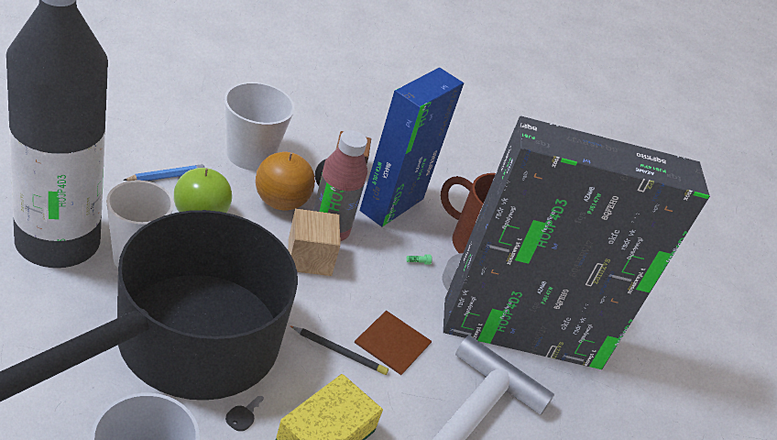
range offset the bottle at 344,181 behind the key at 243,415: 0.15 m.
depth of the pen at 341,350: 0.95 m.
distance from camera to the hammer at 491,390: 0.94 m.
